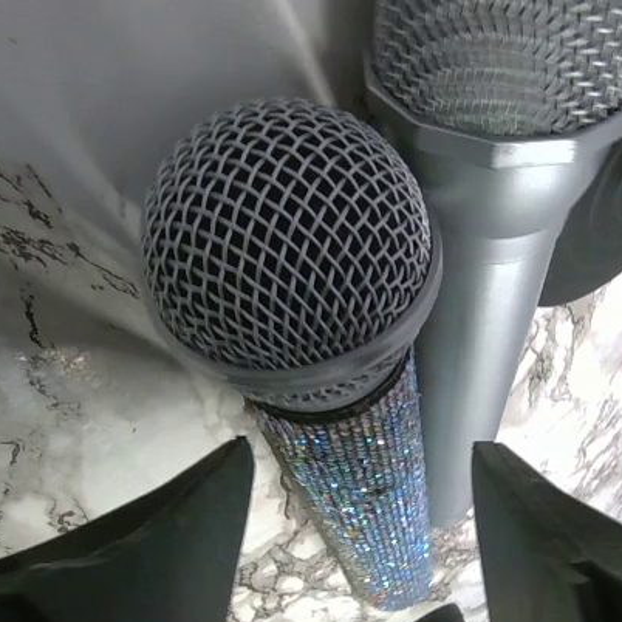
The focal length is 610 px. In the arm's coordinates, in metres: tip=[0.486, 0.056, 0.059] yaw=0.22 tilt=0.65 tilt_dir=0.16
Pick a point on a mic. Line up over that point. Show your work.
Mic: pixel (503, 99)
Going straight down, the gripper lands at: (366, 455)
Error right in the image ≈ 0.027 m
Error up in the image ≈ 0.083 m
Image right, in the arm's axes = (cos(yaw), sin(yaw)) = (cos(0.22), sin(0.22)) = (0.976, 0.218)
Image up, in the arm's axes = (-sin(yaw), cos(yaw)) = (-0.218, 0.976)
Move = error right * image right + error up * image up = 0.027 * (0.976, 0.218) + 0.083 * (-0.218, 0.976) = (0.008, 0.087) m
Goal = tip + move = (0.486, 0.056) + (0.008, 0.087) = (0.494, 0.143) m
Length of the move = sqrt(0.008^2 + 0.087^2) = 0.087 m
Lined up before moving (within 0.02 m)? 0.087 >= 0.02, so no
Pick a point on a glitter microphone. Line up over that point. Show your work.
Glitter microphone: pixel (293, 254)
Going straight down, the gripper lands at: (366, 455)
Error right in the image ≈ -0.012 m
Error up in the image ≈ 0.073 m
Image right, in the arm's axes = (cos(yaw), sin(yaw)) = (cos(0.22), sin(0.22)) = (0.976, 0.218)
Image up, in the arm's axes = (-sin(yaw), cos(yaw)) = (-0.218, 0.976)
Move = error right * image right + error up * image up = -0.012 * (0.976, 0.218) + 0.073 * (-0.218, 0.976) = (-0.028, 0.069) m
Goal = tip + move = (0.486, 0.056) + (-0.028, 0.069) = (0.458, 0.125) m
Length of the move = sqrt((-0.028)^2 + 0.069^2) = 0.074 m
Lined up before moving (within 0.02 m)? 0.074 >= 0.02, so no
